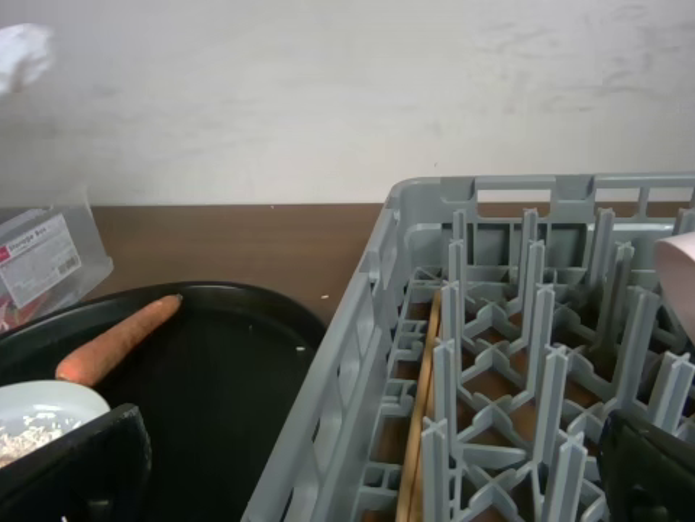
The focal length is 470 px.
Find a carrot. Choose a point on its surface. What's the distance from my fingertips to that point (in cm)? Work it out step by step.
Where the fingertips would meet: at (365, 432), depth ~ 9.5 cm
Carrot: at (89, 363), depth ~ 35.9 cm
Forward = object depth - fingertip depth = 35.9 - 9.5 = 26.4 cm
Right of the fingertips ~ -21.3 cm
Down from the fingertips ~ 4.5 cm
Distance = sqrt(forward**2 + right**2 + down**2) = sqrt(26.4**2 + (-21.3)**2 + 4.5**2) = 34.2 cm
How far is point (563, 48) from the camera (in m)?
0.51
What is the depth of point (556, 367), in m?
0.22
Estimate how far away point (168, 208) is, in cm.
71.6
